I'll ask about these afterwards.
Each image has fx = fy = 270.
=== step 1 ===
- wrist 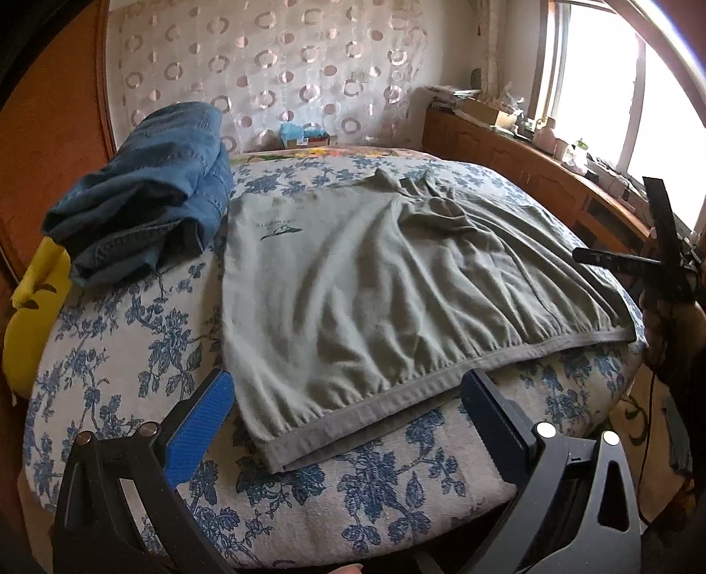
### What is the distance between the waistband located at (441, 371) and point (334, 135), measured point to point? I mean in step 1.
209.5 cm

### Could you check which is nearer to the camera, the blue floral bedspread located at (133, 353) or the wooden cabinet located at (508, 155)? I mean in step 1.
the blue floral bedspread

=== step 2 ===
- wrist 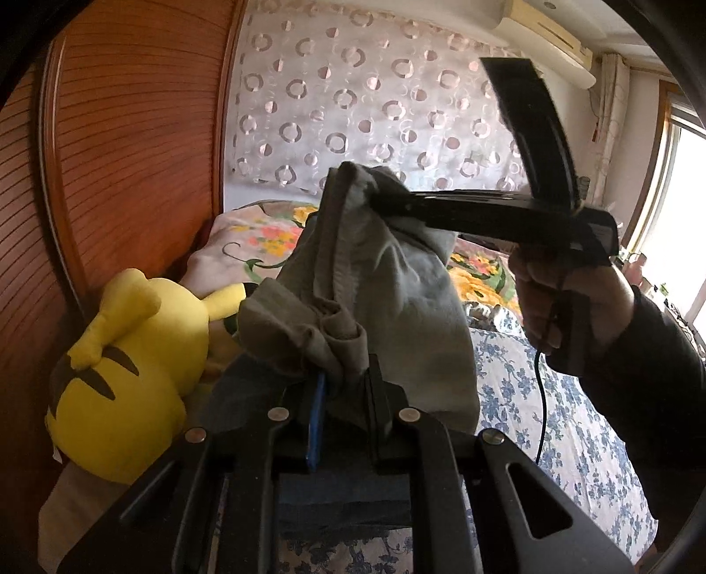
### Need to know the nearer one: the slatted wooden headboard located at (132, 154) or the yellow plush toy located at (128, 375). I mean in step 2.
the yellow plush toy

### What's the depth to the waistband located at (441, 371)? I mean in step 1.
14.3 cm

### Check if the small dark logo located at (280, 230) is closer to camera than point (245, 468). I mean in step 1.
no

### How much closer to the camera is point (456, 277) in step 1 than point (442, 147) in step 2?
139.2 cm

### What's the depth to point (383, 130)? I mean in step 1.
184.8 cm

